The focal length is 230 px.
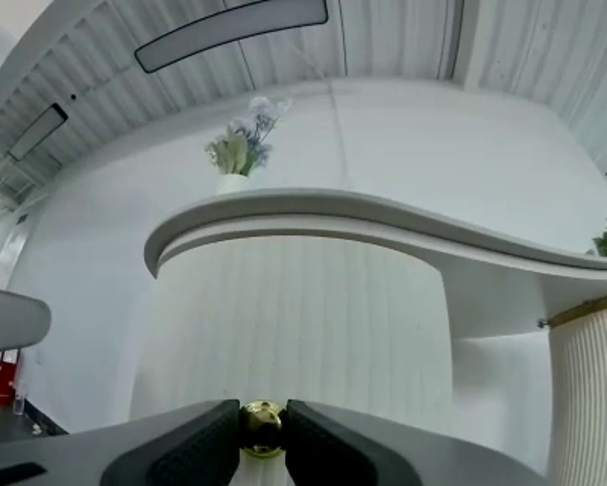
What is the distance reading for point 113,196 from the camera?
4.331 ft

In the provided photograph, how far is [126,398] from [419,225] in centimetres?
109.7

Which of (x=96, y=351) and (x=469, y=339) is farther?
(x=96, y=351)

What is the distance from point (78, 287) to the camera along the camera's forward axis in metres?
0.942

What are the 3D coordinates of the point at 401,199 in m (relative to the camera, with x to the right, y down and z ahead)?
(0.409, -0.187, 0.961)

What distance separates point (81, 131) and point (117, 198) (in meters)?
1.507

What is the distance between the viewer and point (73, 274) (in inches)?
39.55

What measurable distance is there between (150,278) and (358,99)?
1.621 meters

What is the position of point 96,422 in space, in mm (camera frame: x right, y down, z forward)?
(-887, 751, 543)

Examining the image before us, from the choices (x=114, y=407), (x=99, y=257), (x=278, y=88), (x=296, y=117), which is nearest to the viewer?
(x=114, y=407)

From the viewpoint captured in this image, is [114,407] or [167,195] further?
[167,195]

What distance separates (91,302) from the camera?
2.865 feet

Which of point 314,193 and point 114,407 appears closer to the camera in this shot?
point 314,193

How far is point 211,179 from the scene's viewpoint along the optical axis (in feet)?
3.894

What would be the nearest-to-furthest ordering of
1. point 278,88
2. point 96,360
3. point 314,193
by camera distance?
point 314,193 → point 96,360 → point 278,88

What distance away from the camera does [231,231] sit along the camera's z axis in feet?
0.690

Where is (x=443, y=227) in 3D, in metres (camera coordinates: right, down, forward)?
(0.136, -0.019, 0.215)

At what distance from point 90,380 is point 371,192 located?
1549 mm

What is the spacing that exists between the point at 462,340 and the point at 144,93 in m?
2.679

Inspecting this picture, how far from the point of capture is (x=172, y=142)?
152.5 centimetres

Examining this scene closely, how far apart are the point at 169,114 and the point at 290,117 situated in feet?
4.257

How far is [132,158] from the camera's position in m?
1.546

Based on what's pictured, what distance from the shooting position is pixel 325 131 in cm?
127.2
